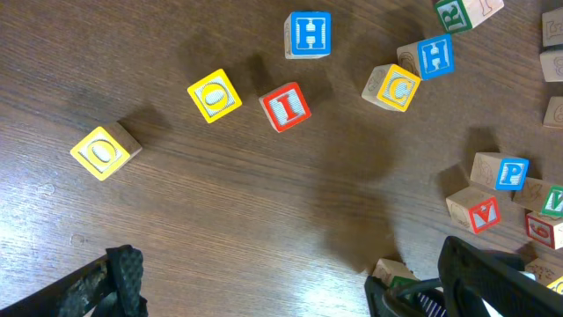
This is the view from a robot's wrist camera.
If someone slid the wooden cube located at (108,146) farther out on the gripper's same side, would it move left or right as seen by the camera? Return JSON. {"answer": "left"}
In a NumPy image array indexed as img[row, col] with row 0 at the top, is the row index of the blue-lettered cube located at (308,26) larger than that of the adjacent red-lettered cube located at (284,104)? Return JSON. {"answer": "no"}
If I tell you to grab whichever is farther right in the image, which do you take, the wooden cube located at (108,146) or the adjacent red-lettered cube located at (284,104)? Return JSON. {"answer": "the adjacent red-lettered cube"}
If rows were numbered upward starting from the bottom edge, which of the blue-lettered cube located at (308,26) or the adjacent red-lettered cube located at (284,104) would be in a higher-numbered row? Return JSON. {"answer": "the blue-lettered cube"}
